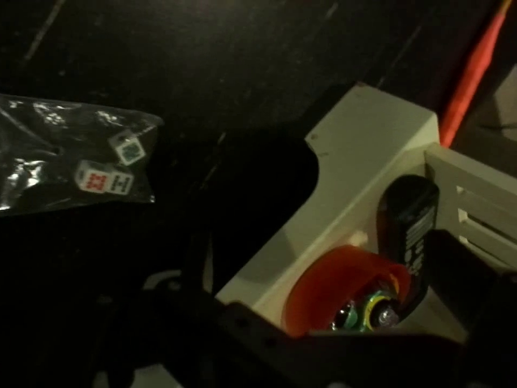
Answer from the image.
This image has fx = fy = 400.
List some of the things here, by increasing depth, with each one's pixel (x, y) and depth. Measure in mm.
1. white die: [90, 176], 264 mm
2. white die: [127, 146], 268 mm
3. white die: [120, 182], 279 mm
4. red plastic cup: [341, 274], 311 mm
5. orange stick: [479, 61], 463 mm

